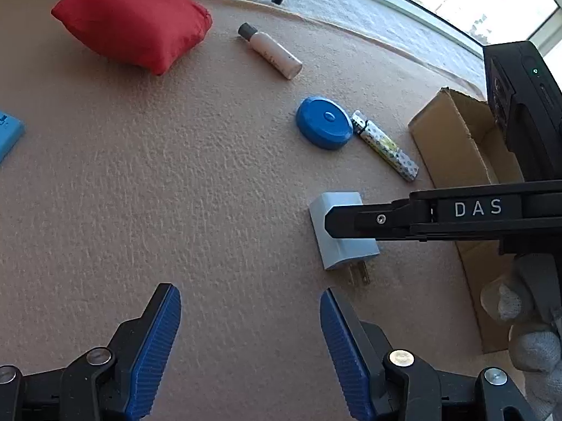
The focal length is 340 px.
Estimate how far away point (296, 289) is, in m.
0.198
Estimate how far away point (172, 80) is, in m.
0.243
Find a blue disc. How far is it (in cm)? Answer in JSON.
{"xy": [322, 120], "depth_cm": 26.0}
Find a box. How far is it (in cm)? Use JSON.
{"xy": [459, 140], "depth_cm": 26.3}
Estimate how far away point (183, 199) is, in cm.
20.0
